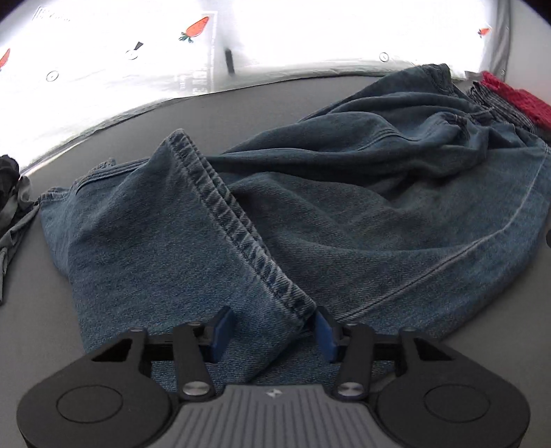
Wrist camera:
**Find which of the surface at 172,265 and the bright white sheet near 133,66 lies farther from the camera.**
the bright white sheet near 133,66

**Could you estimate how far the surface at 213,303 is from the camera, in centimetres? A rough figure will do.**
14 centimetres

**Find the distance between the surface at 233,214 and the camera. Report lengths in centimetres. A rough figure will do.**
15 centimetres

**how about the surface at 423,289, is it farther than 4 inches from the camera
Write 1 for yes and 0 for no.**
1

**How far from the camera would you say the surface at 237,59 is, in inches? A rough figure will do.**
19 inches

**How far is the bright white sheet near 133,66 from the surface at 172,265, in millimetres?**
509 millimetres

